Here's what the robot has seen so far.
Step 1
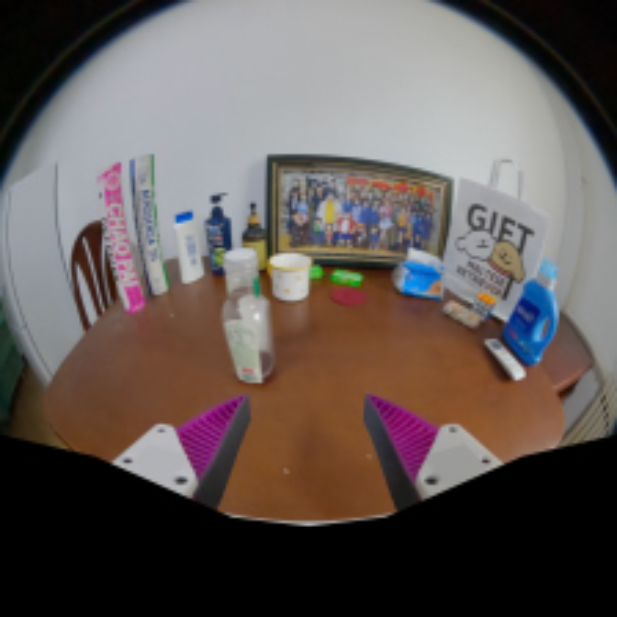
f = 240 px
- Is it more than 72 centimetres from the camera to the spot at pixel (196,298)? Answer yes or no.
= no
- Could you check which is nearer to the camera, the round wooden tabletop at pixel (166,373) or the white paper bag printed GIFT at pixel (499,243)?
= round wooden tabletop
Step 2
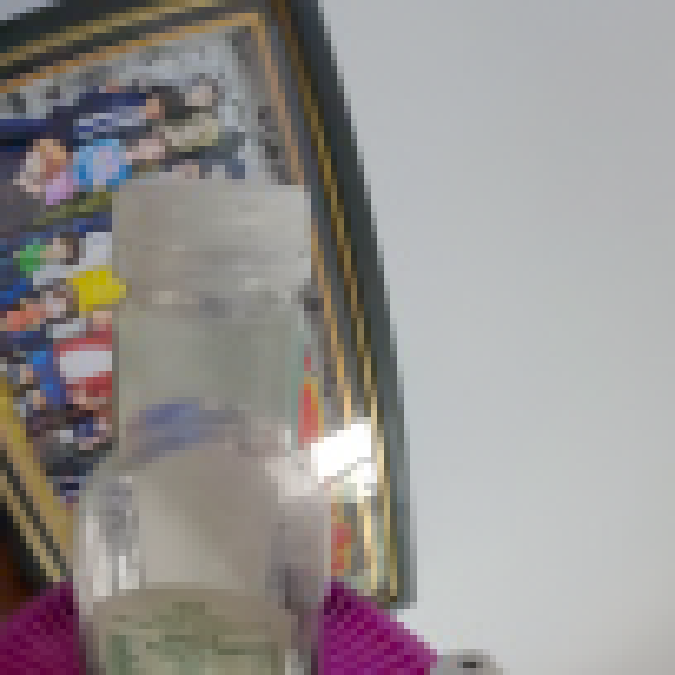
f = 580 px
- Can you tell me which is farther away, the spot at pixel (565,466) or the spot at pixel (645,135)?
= spot at pixel (565,466)
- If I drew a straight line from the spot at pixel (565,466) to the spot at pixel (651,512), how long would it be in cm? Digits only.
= 23.9
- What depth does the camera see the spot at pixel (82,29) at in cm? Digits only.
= 28.7
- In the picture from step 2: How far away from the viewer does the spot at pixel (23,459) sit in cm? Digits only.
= 37.9
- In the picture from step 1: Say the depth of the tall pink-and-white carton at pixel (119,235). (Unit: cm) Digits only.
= 40.3
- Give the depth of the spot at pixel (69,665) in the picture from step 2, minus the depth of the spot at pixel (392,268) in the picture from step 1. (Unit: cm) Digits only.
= -65.6
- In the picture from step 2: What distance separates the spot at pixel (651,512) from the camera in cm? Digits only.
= 70.6
